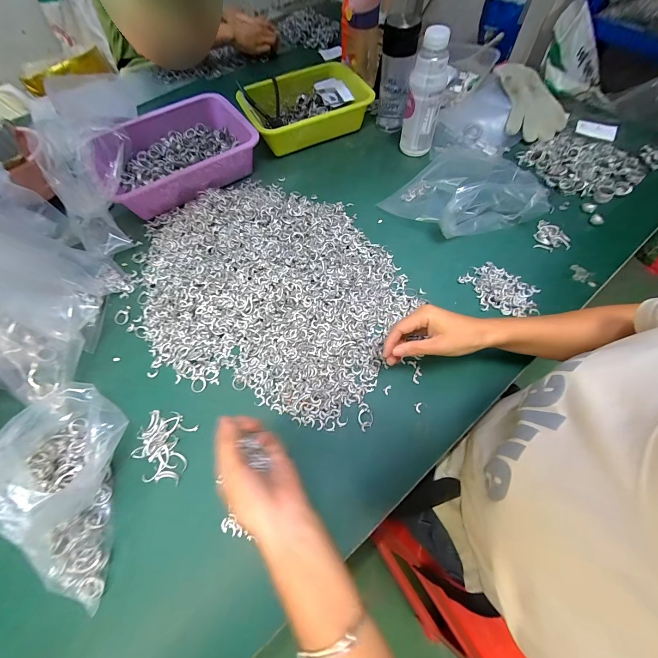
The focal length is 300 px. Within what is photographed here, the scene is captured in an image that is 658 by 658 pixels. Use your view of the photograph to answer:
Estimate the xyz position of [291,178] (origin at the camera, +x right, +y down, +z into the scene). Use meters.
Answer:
(-0.078, -0.317, 0.632)

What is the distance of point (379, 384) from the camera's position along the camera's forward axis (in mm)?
421

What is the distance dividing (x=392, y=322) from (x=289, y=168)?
0.414 metres

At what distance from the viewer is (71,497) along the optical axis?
352 millimetres

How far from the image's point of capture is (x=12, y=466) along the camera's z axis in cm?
29.0

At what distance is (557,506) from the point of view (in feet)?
0.645

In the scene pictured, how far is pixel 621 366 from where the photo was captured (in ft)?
0.767

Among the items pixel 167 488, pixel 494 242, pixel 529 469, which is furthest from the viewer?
pixel 494 242

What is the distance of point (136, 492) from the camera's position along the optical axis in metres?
0.369

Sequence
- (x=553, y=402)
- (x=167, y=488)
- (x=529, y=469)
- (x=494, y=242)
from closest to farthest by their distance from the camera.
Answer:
1. (x=529, y=469)
2. (x=553, y=402)
3. (x=167, y=488)
4. (x=494, y=242)

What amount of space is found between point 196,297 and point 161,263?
0.404 ft

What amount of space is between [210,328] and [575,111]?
0.928 m

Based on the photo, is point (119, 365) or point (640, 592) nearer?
point (640, 592)

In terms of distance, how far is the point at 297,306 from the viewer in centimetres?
45.7

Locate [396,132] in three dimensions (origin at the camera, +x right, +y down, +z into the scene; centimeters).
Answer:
(15.5, -45.1, 69.3)

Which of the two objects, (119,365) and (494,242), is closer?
(119,365)

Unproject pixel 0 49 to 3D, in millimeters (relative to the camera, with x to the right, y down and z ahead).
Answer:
(-1382, -1176, 1268)

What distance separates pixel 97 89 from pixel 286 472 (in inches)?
33.35

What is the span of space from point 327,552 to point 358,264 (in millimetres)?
398

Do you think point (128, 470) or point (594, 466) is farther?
point (128, 470)

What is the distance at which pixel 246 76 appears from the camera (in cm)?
88.1

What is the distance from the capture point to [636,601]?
0.482 ft

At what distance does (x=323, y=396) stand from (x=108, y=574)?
1.007ft
